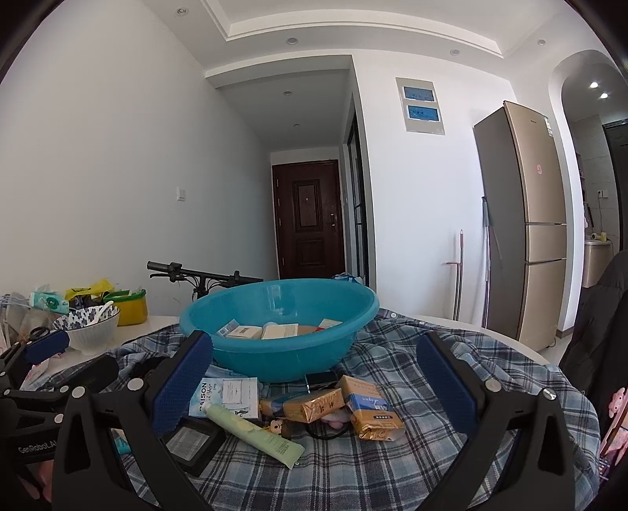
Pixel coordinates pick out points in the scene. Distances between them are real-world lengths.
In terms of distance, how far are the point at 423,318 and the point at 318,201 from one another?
4004mm

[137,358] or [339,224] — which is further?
[339,224]

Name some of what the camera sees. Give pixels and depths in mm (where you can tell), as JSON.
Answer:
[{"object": "blue basin", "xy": [281, 359], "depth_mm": 270}, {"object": "green tube", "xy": [255, 431], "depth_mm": 187}, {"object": "fridge", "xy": [522, 220]}]

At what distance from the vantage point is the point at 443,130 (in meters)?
1.379

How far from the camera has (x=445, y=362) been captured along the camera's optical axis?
0.260ft

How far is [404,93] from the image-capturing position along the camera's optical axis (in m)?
1.366

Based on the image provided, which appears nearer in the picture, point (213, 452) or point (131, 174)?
point (213, 452)

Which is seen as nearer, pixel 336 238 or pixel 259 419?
pixel 259 419

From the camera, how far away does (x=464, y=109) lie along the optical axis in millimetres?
1322

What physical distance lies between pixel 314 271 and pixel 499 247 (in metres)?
3.422

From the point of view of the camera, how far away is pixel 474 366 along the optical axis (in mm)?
239

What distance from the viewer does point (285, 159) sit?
414.9 cm

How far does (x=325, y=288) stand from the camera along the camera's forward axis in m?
0.506

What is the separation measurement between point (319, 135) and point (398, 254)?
8.615 feet

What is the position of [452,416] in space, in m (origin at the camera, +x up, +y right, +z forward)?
(-0.058, 0.053, 0.066)

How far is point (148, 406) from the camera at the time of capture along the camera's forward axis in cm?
5.5

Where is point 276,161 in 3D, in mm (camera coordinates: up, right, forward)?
(1863, -672, 4172)

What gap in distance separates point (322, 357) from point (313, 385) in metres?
0.040
